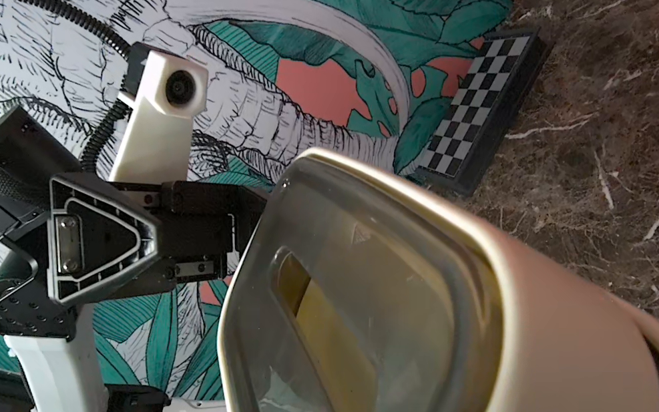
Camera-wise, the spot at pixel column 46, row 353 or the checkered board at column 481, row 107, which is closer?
the spot at pixel column 46, row 353
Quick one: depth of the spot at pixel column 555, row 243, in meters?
approx. 0.537 meters
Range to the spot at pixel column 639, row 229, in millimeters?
approx. 459 millimeters
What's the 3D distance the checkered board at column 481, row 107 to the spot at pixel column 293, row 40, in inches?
approx. 12.5 inches
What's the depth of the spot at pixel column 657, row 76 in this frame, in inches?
approx. 20.4 inches
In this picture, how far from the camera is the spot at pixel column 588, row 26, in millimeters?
approx. 645 millimeters
